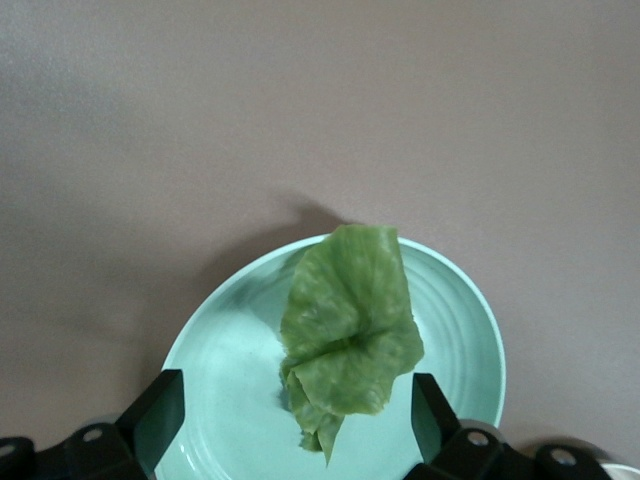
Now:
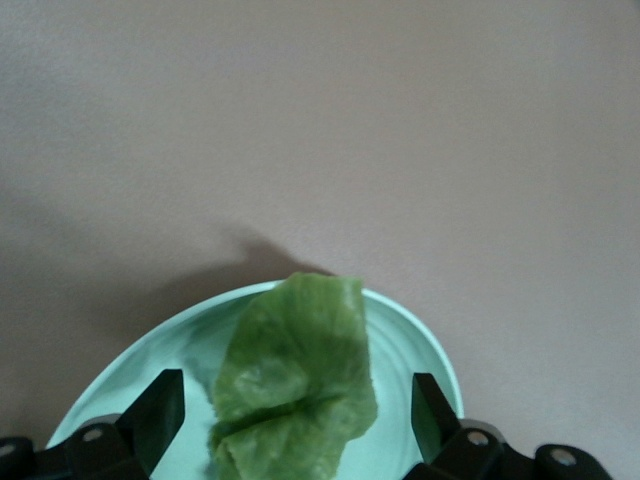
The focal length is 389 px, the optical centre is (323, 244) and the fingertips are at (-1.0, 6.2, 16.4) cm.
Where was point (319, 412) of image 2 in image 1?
[369, 344]
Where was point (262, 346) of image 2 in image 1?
[317, 290]
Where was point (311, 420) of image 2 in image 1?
[362, 351]
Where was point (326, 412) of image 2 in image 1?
[375, 344]
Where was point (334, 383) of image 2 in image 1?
[380, 318]
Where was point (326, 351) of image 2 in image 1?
[370, 290]
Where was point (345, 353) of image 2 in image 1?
[386, 291]
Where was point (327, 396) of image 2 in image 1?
[375, 331]
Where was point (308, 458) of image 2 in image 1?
[362, 383]
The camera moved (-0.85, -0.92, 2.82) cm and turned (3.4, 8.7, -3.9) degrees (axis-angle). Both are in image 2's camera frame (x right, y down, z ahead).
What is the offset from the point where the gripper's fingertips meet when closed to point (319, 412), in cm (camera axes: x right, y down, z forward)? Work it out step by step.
Match in image 1: (369, 344)
Lens distortion: small
Corrected for the turn = (369, 344) rotated by (-3.4, -8.7, 3.9) degrees = (302, 369)
Disparity in y = 369 - 412 = -43 px
Pixels from centre = 369 - 244 = 125 px
Depth = (focal length * move down - pixels from centre * move ahead) / disparity = (389 * (-0.92) - 125 * 2.82) / (-43) = (-357.88 - 352.5) / (-43) = -710.38 / (-43) = 16.5 cm
Right of the camera = (x - centre x) * depth / focal length = (319 - 323) * 16.5 / 389 = -0.2 cm
Down from the camera = (y - centre y) * depth / focal length = (412 - 244) * 16.5 / 389 = 7.1 cm
From the fingertips = (right, down, depth) - fingertips = (-0.2, 7.1, 16.5) - (-1.0, 6.2, 16.4) = (0.8, 0.9, 0.1) cm
Between the fingers? yes
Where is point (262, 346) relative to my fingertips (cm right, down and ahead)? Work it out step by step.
Match in image 1: (317, 290)
Lens distortion: small
Corrected for the turn = (317, 290) rotated by (-3.4, -8.7, 3.9) degrees = (253, 312)
Disparity in y = 312 - 346 = -34 px
Pixels from centre = 312 - 244 = 68 px
Depth = (focal length * move down - pixels from centre * move ahead) / disparity = (389 * (-0.92) - 68 * 2.82) / (-34) = (-357.88 - 191.76) / (-34) = -549.64 / (-34) = 16.2 cm
Right of the camera = (x - centre x) * depth / focal length = (262 - 323) * 16.2 / 389 = -2.5 cm
Down from the camera = (y - centre y) * depth / focal length = (346 - 244) * 16.2 / 389 = 4.2 cm
From the fingertips = (right, down, depth) - fingertips = (-2.5, 4.2, 16.2) - (-1.0, 6.2, 16.4) = (-1.5, -2.0, -0.2) cm
Between the fingers? no
